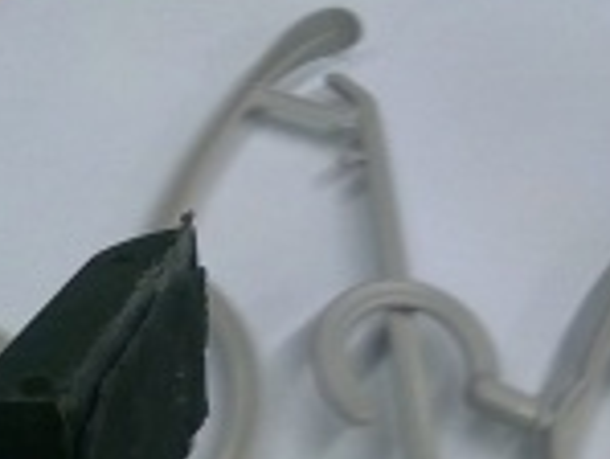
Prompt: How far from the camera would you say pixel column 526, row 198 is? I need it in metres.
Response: 0.395 metres

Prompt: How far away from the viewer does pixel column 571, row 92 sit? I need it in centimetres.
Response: 45.4 centimetres

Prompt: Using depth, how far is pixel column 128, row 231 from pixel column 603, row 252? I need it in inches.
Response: 7.9 inches

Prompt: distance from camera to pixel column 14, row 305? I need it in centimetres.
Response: 32.8 centimetres

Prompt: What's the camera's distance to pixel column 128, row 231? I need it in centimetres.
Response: 35.6 centimetres

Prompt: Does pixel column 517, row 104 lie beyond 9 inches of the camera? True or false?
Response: true

